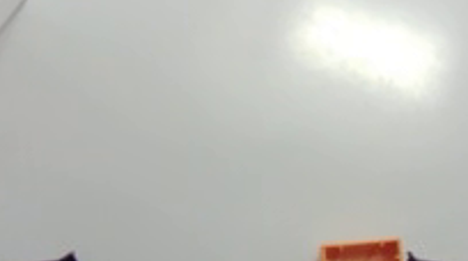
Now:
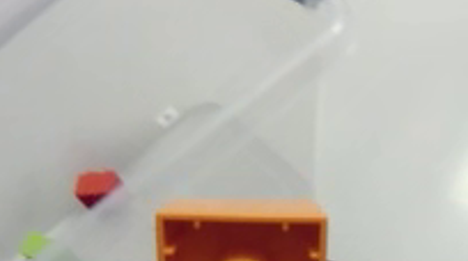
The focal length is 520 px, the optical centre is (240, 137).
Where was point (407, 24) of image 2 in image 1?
out of view
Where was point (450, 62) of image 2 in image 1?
out of view
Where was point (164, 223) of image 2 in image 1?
moved
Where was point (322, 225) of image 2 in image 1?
moved
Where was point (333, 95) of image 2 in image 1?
out of view
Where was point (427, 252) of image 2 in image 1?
[168, 12]
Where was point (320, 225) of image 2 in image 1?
moved
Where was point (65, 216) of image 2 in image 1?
out of view
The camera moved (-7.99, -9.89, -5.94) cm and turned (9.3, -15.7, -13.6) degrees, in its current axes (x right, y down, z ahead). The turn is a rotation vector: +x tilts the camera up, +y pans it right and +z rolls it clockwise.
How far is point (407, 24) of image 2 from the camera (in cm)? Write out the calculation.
Match in image 1: out of view, so can't triangulate
Depth by eye ≈ 45.3 cm
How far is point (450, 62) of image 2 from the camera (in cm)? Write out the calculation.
Match in image 1: out of view, so can't triangulate
Depth by eye ≈ 41.8 cm
